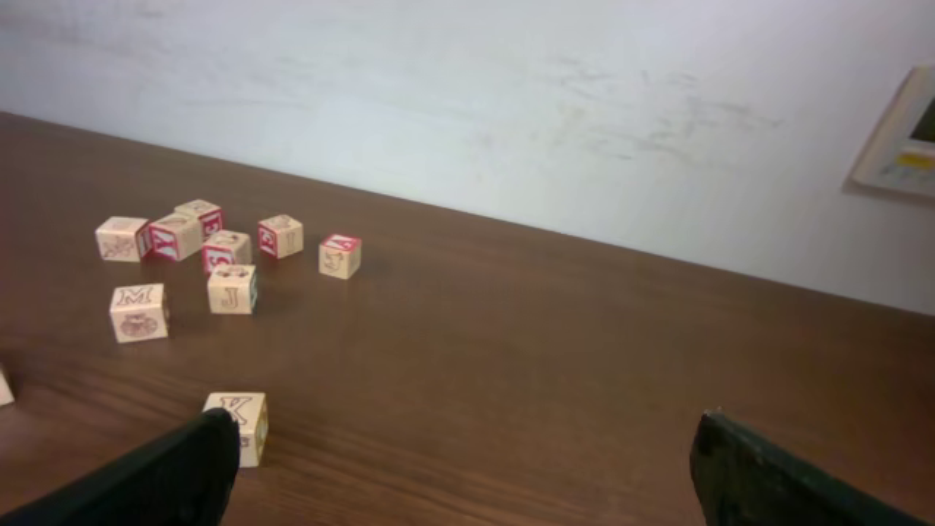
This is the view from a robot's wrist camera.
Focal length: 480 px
forward gap from the fingertips along the gripper's axis to the bee block at pixel (124, 243) (metres) ... 0.307
TCP to the cube at pixel (138, 304) along tool axis (metres) ... 0.214
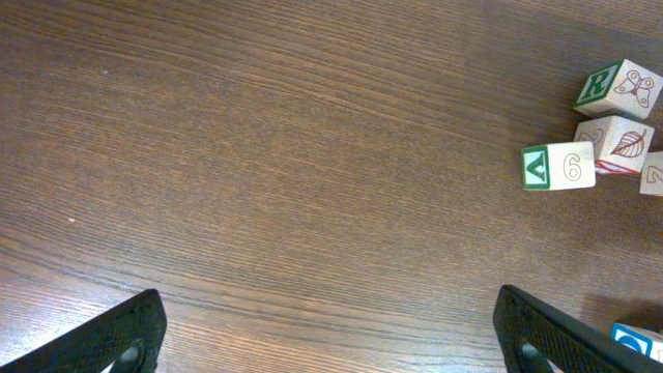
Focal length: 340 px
forward gap from the fingertips along the gripper's axis to the cube at pixel (620, 91) (metres) ... 0.154
TCP to the bee block at pixel (620, 138) along tool axis (metres) ... 0.140
